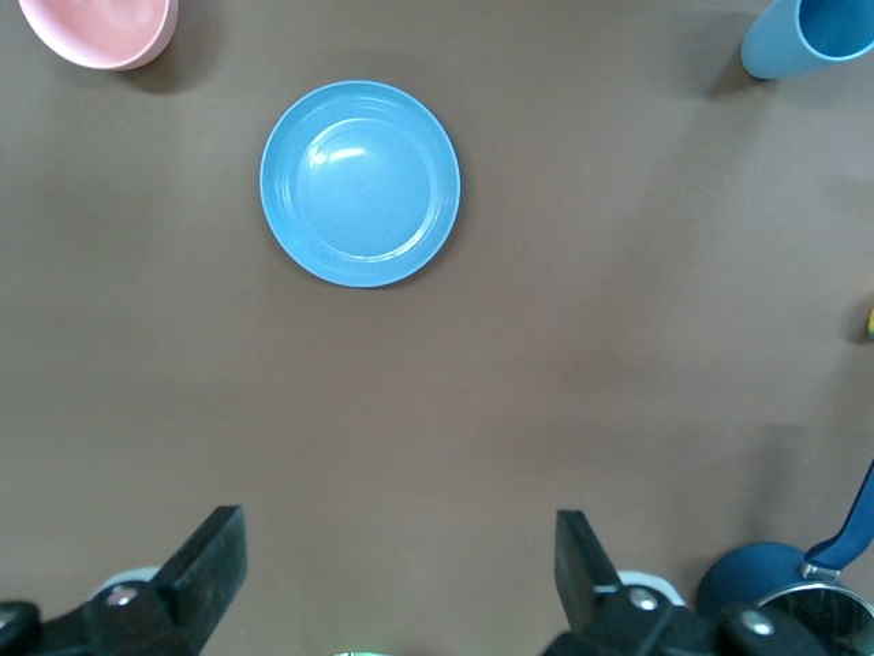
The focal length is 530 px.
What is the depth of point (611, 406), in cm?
58.8
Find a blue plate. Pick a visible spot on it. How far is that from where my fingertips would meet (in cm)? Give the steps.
Where the fingertips would meet: pixel (405, 522), depth ≈ 16.4 cm
Blue plate: pixel (361, 183), depth ≈ 54.0 cm
Ahead = object depth - fingertip depth = 54.0 - 16.4 = 37.6 cm
Right of the fingertips ≈ -7.0 cm
Down from the fingertips ≈ -20.9 cm
Straight-line distance = √(ahead² + right² + down²) = √(37.6² + (-7.0)² + (-20.9)²) = 43.6 cm
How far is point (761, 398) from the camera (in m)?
0.58
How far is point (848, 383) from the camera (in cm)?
57.9
